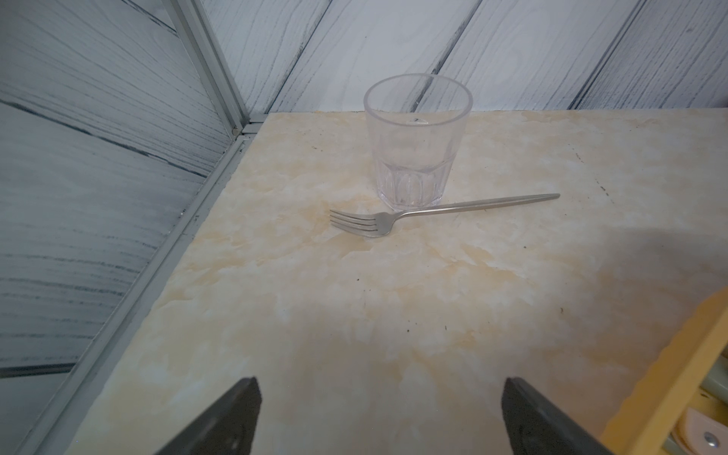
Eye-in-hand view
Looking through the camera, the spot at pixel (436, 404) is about 15.1 cm away.
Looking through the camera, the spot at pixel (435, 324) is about 17.9 cm away.
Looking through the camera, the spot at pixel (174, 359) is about 17.2 cm away.
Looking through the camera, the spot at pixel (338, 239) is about 22.6 cm away.
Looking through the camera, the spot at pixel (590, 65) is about 34.0 cm away.
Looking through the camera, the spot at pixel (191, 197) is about 33.9 cm away.
